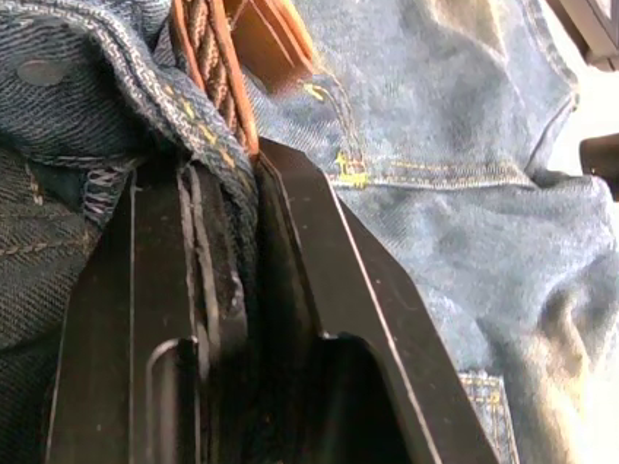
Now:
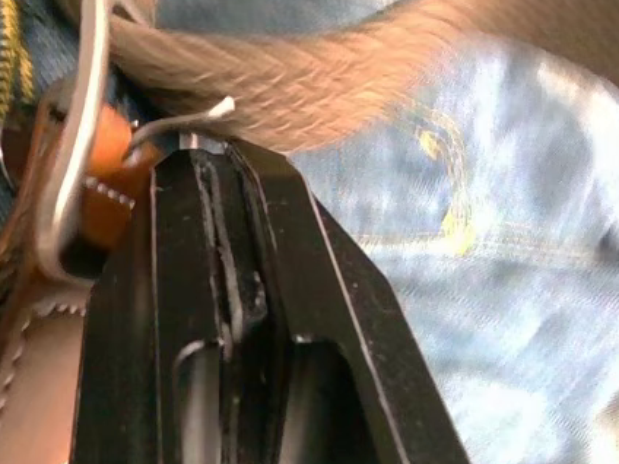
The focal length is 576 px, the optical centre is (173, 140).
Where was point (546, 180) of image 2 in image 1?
[449, 114]
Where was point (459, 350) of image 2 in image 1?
hidden
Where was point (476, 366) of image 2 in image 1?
hidden
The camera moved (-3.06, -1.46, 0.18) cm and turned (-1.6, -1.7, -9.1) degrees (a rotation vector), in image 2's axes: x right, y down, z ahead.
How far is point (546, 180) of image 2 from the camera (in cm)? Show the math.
In image 1: (449, 114)
Lens distortion: small
Without the rotation = (449, 114) rotated by (1.6, 1.7, 9.1) degrees = (472, 143)
Shift in x = 472 - 546 = -74 px
Pixels from centre = 472 - 173 = 299 px
Depth = (focal length * move right - pixels from centre * move ahead) / shift = (576 * (-3.06) - 299 * 0.18) / (-74) = (-1762.56 - 53.82) / (-74) = -1816.38 / (-74) = 24.5 cm
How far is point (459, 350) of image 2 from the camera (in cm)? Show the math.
In image 1: hidden, so can't triangulate
Depth: about 17.9 cm
